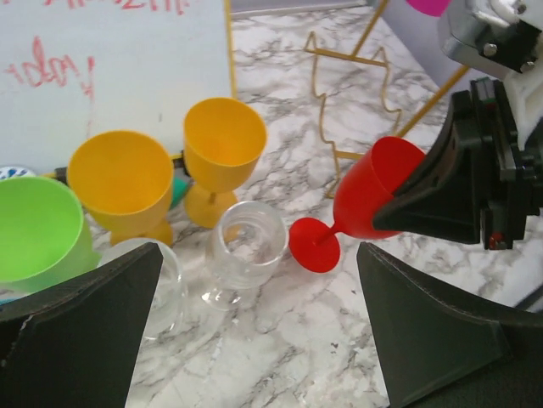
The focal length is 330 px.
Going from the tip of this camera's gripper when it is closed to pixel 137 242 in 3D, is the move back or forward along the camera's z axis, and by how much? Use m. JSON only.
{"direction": "forward", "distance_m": 0.099}

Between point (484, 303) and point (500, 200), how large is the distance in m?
0.158

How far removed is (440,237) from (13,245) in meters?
0.356

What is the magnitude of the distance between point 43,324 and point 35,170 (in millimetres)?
401

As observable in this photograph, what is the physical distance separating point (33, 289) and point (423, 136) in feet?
2.161

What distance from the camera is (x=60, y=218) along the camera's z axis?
0.980 feet

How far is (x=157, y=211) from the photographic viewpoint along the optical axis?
29.2cm

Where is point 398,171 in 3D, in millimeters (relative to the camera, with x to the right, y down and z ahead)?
(123, -37, 329)

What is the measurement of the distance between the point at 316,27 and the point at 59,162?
58.6 cm

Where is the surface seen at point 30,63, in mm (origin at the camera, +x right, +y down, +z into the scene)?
(-262, -155, 353)

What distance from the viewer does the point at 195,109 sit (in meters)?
0.333

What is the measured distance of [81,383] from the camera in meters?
0.088

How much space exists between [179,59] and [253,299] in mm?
315

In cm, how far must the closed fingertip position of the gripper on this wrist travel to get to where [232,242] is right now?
31.1

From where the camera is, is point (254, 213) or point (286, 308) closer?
point (254, 213)

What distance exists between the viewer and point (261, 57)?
63.3 centimetres

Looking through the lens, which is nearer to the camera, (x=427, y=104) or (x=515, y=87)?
(x=515, y=87)

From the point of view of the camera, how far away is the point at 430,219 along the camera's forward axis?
254mm

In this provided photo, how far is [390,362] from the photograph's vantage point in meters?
0.110

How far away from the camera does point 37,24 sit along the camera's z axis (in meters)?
0.343

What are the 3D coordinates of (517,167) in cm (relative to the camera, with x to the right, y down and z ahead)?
(12.6, -2.1, 17.1)

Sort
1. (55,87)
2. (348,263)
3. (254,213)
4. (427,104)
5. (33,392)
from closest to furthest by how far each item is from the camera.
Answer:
(33,392), (254,213), (55,87), (427,104), (348,263)

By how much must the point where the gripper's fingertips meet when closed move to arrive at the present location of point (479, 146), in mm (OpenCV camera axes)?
(123, -54, 37)

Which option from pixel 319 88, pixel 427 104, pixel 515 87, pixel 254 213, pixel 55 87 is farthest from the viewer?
pixel 319 88

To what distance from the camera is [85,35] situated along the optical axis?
36.2 centimetres

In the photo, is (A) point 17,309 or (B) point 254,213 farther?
(B) point 254,213

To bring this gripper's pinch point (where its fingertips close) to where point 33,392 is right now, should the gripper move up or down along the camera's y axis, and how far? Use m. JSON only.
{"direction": "down", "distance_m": 0.021}
